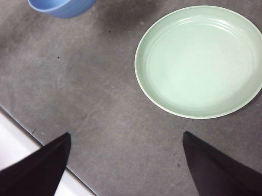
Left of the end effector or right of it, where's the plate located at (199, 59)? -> right
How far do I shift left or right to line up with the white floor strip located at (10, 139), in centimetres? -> left 22.2 centimetres
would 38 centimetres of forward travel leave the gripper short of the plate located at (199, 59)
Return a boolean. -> false
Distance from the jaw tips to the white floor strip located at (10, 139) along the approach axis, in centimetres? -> around 21.2 centimetres
